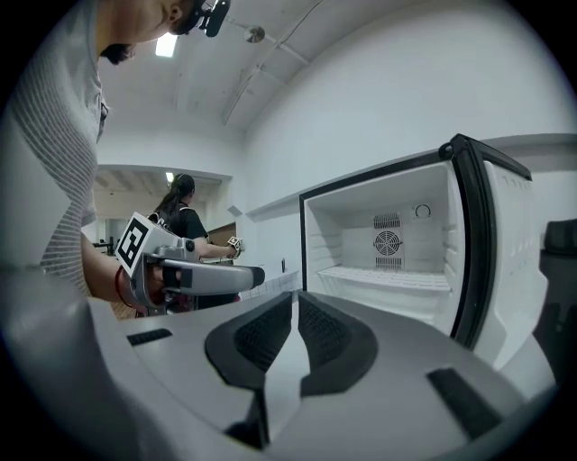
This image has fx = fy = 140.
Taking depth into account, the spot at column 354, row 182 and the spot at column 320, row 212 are 7.3 inches apart.
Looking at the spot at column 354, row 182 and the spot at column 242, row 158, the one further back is the spot at column 242, row 158.
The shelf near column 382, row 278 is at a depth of 12.4 inches.
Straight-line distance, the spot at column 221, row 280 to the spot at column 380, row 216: 19.2 inches.
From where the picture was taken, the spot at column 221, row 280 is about 5.0 inches away.
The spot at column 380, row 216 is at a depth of 16.6 inches.
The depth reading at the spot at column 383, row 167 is 9.5 inches.
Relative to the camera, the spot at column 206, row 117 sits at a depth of 70.4 inches.
